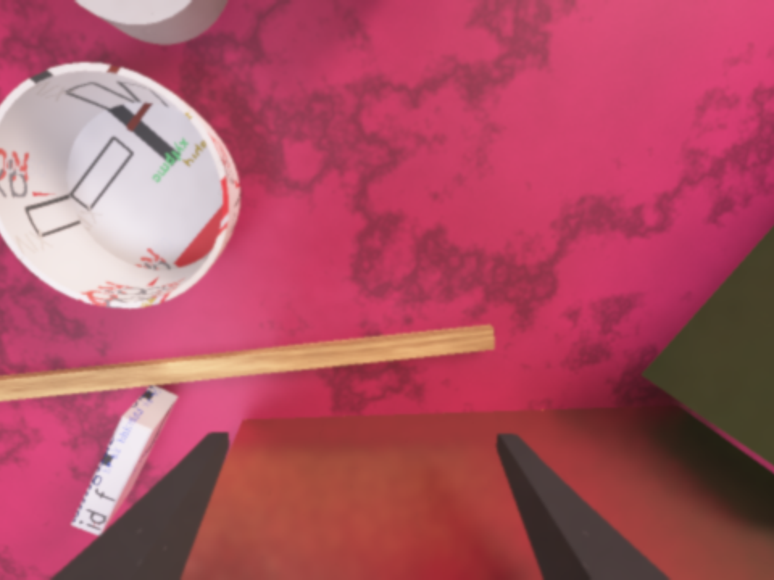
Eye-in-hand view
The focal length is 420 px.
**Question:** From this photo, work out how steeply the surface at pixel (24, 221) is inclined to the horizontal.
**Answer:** 84°

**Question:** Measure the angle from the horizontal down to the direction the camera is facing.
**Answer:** 73°

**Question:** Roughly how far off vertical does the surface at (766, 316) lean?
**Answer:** 0°

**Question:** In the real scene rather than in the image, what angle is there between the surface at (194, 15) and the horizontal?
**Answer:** 90°

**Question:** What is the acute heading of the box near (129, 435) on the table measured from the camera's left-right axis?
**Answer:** 60°

